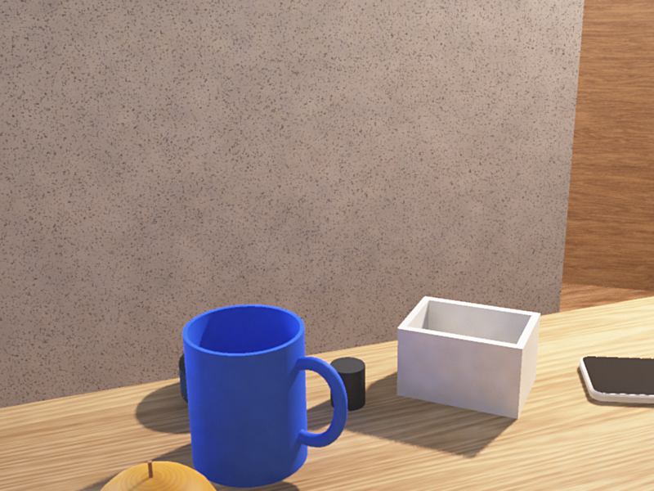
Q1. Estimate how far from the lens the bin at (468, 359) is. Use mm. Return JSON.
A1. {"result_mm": 684}

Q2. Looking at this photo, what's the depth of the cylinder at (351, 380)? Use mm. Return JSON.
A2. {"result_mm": 689}

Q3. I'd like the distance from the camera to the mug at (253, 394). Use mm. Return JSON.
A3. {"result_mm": 577}

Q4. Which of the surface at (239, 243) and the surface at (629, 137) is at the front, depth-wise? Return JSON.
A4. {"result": "surface at (239, 243)"}

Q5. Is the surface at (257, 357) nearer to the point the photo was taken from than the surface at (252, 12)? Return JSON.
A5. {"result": true}

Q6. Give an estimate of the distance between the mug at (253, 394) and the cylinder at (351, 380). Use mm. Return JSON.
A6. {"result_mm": 133}

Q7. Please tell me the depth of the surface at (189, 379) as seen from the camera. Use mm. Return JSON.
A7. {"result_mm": 597}

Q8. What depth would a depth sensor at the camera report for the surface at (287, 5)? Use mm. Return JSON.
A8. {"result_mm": 968}

